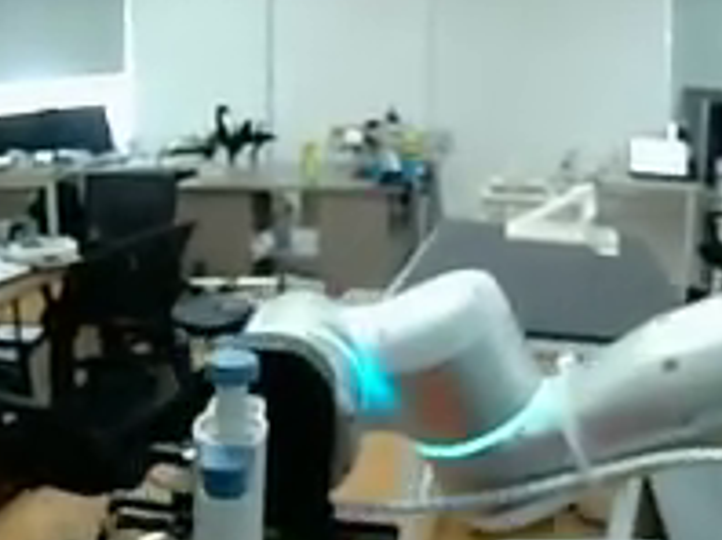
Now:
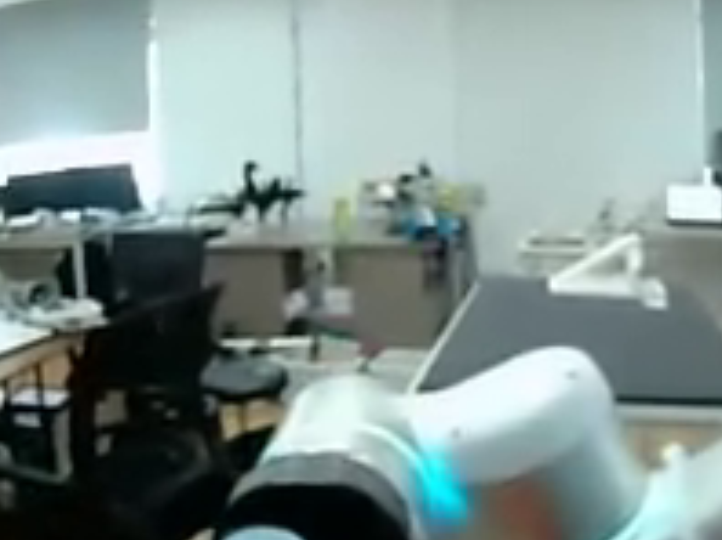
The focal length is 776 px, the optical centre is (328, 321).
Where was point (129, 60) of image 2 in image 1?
[105, 3]
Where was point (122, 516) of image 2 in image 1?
[97, 440]
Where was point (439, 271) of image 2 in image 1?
[403, 215]
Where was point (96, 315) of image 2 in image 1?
[72, 252]
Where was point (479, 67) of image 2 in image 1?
[450, 18]
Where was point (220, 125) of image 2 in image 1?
[194, 69]
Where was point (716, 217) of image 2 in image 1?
[678, 171]
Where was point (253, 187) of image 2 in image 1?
[224, 130]
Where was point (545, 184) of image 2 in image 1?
[510, 133]
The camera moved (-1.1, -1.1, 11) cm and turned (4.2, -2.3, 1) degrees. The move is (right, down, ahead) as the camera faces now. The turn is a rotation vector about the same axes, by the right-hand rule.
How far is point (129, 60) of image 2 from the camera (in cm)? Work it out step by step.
In image 1: (105, 3)
Lens distortion: too large to triangulate
Depth by eye ≈ 524.6 cm
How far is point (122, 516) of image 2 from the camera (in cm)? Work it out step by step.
In image 1: (97, 440)
Lens distortion: too large to triangulate
Depth by eye ≈ 140.7 cm
